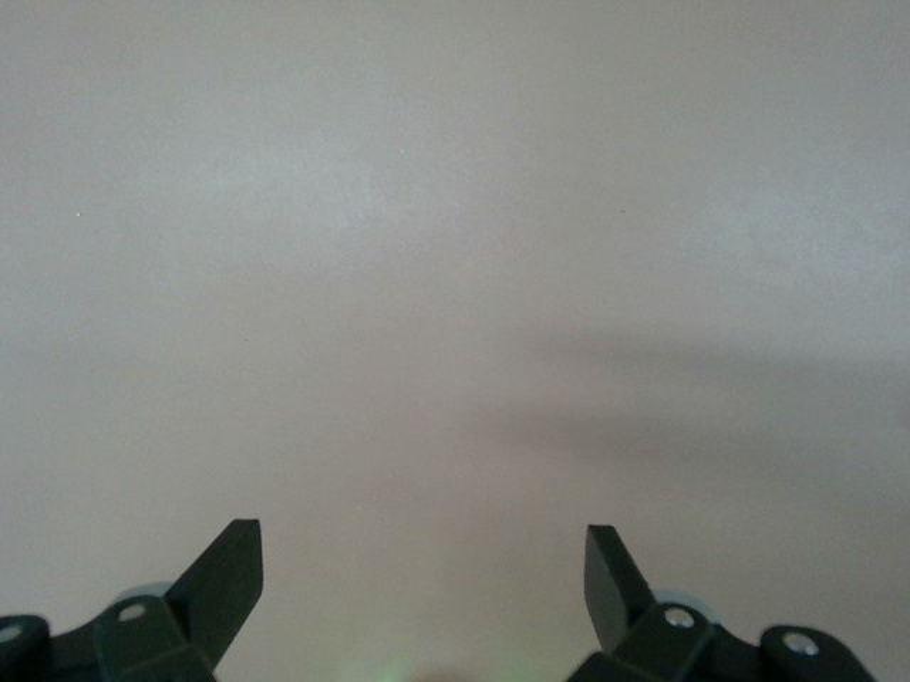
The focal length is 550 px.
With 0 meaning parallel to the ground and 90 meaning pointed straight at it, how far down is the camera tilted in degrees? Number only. 81
